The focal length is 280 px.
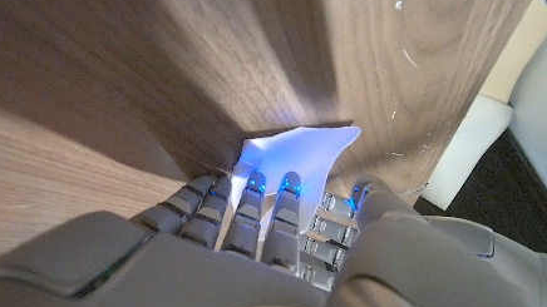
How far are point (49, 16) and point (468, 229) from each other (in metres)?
0.27

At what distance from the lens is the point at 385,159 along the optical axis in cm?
26.7

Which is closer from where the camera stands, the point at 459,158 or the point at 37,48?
the point at 37,48

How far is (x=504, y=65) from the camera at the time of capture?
4.687 feet

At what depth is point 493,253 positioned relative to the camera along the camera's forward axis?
0.21 metres

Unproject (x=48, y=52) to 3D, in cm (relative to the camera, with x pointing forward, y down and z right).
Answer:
(9.0, -3.0, -7.2)

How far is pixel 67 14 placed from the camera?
0.08 m

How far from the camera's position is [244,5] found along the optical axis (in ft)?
0.32

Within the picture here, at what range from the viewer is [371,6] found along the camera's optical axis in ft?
0.38

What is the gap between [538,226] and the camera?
1.59 meters

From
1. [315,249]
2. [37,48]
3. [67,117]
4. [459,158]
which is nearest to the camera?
[37,48]

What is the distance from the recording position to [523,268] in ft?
0.65

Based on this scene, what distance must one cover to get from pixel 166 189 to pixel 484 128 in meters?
1.95

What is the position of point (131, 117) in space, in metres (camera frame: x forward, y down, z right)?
(0.124, -0.015, -0.064)

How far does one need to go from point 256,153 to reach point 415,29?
9.3cm

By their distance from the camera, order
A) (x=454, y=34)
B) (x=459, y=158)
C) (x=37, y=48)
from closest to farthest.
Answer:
(x=37, y=48), (x=454, y=34), (x=459, y=158)

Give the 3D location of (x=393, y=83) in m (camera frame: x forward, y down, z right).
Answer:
(0.163, -0.035, 0.066)

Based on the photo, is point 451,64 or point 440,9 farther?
point 451,64

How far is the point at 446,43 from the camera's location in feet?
0.48

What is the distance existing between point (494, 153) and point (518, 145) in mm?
114

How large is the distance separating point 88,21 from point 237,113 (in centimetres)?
7.1

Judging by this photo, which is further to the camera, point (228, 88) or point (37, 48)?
point (228, 88)
